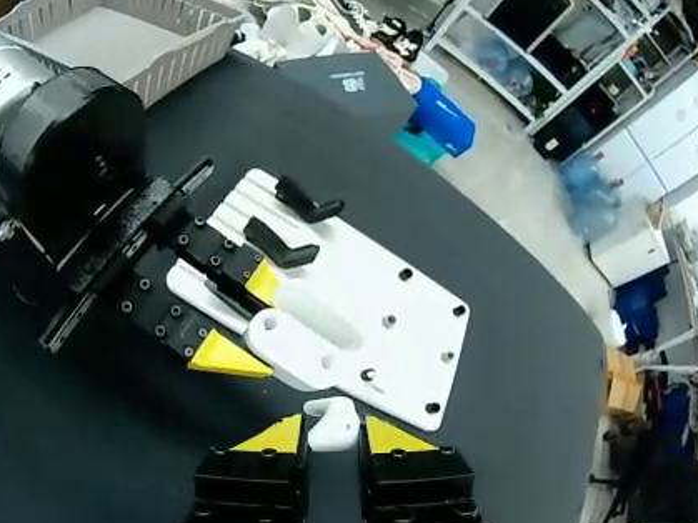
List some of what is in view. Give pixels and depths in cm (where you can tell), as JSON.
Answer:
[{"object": "white stand plate", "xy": [378, 318], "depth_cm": 34.6}, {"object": "case", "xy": [299, 342], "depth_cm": 16.0}, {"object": "small white earbud", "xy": [332, 422]}]

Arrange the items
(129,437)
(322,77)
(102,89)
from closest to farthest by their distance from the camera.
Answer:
(102,89), (129,437), (322,77)

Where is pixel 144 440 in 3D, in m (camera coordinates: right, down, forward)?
(-0.161, 0.139, 0.216)

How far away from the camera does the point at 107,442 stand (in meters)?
0.201

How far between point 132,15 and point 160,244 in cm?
53.5

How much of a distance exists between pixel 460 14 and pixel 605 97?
4.630 ft

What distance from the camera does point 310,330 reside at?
165 mm

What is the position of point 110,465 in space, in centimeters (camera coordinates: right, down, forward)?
(-18.7, 15.7, 19.4)

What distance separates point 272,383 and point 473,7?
319.4 centimetres

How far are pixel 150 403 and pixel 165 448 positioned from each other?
0.039 metres

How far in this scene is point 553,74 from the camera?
7.500ft

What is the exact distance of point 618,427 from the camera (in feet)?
5.561

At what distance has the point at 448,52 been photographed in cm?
276.9

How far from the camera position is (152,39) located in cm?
39.6

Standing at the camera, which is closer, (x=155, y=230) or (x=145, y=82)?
(x=155, y=230)

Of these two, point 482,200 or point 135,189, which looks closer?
point 135,189

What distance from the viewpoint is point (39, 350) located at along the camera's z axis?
0.659ft

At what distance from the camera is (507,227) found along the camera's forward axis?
6.269ft
